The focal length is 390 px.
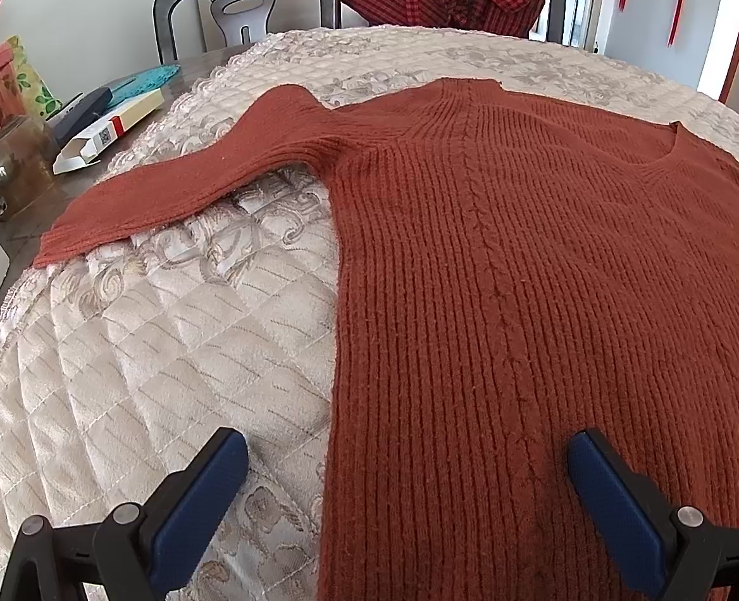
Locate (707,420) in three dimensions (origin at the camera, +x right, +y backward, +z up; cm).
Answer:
(11.2, -8.9, -4.0)

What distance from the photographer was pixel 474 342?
0.389 ft

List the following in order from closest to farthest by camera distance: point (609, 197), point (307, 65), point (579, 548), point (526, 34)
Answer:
point (579, 548) < point (609, 197) < point (307, 65) < point (526, 34)

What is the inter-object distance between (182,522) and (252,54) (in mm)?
520

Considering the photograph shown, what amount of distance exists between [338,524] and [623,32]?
132.24 inches

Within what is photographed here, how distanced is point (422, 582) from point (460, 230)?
12.4 cm

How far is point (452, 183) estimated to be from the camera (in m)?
0.171

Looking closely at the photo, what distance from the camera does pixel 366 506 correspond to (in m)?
0.090

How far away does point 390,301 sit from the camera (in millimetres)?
130

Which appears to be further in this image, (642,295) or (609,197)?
(609,197)

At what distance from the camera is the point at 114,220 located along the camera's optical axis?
0.185 m

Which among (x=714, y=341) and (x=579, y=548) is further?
(x=714, y=341)

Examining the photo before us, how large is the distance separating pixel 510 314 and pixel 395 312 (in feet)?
0.126

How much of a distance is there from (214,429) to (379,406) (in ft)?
0.181

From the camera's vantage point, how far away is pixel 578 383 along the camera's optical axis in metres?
0.106

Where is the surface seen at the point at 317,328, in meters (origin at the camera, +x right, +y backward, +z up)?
(-0.018, -0.138, -0.010)

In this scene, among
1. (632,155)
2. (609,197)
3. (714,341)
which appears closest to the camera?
(714,341)

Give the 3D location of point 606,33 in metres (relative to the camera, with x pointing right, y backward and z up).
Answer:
(1.854, -2.179, 2.222)

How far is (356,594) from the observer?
7.5 centimetres

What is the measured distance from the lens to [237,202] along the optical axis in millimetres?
193

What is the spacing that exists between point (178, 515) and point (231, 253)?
12.3 centimetres

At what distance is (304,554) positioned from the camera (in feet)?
0.292
